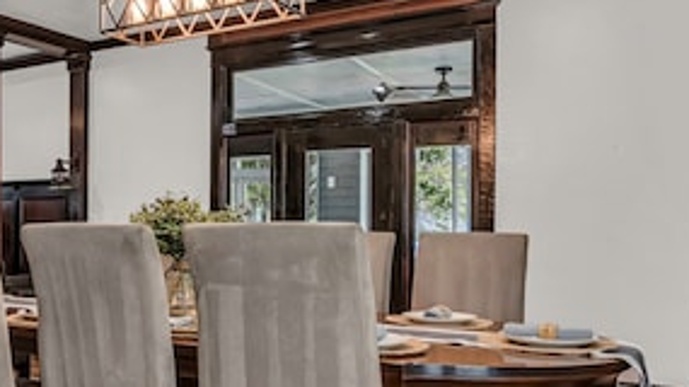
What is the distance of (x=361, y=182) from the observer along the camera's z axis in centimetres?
566

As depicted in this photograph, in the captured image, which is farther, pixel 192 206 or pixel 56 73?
pixel 56 73

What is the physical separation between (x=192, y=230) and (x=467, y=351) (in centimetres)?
91

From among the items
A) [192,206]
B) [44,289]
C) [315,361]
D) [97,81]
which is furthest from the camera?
[97,81]

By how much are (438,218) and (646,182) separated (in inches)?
49.5

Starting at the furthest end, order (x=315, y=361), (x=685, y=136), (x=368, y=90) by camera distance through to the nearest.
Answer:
(x=368, y=90), (x=685, y=136), (x=315, y=361)

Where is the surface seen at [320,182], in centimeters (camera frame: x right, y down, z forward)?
(-21, -8, 582)

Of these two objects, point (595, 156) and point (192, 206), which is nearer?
point (192, 206)

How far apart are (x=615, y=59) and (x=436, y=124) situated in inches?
44.5

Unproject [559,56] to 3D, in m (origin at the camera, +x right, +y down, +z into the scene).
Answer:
(1.28, -0.84, 5.11)

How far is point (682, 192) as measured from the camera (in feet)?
15.7

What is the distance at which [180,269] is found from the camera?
2.65 metres

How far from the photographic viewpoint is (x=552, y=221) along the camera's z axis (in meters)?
5.10

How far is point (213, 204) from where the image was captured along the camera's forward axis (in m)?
6.16

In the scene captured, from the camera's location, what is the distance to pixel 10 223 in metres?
7.36

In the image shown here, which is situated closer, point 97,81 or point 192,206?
point 192,206

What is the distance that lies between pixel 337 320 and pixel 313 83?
4.48 metres

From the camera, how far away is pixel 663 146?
190 inches

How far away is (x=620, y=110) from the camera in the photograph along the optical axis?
494cm

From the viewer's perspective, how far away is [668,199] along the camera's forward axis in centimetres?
481

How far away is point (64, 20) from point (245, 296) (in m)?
5.11

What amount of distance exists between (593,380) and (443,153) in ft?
11.5

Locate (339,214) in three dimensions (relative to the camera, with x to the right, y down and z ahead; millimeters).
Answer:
(-62, 158, 5737)
